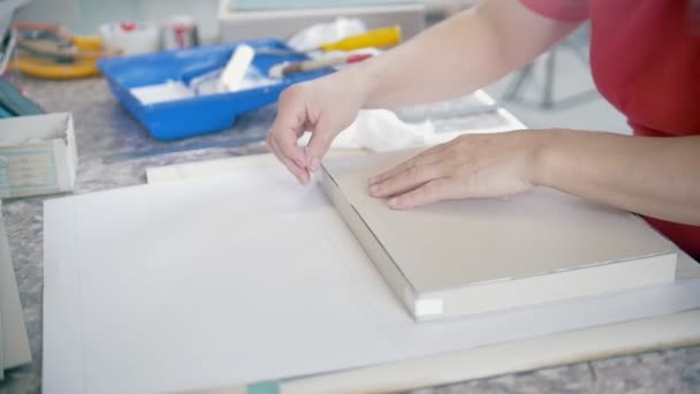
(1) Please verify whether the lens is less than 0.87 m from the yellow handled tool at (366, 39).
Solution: No.
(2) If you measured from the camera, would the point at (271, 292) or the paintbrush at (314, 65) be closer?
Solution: The point at (271, 292).
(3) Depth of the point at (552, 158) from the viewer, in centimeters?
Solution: 125.3 cm.
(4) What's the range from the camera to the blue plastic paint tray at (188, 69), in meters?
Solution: 1.765 m.
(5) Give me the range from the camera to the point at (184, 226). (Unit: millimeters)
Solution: 1364 mm.
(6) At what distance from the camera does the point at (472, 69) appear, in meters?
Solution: 1.579 m.
